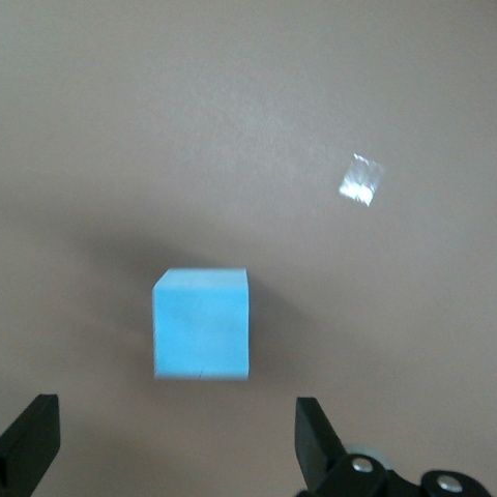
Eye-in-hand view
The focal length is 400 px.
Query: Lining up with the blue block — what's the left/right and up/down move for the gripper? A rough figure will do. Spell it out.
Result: Right one centimetre; up two centimetres.
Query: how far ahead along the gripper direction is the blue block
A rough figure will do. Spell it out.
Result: Ten centimetres.
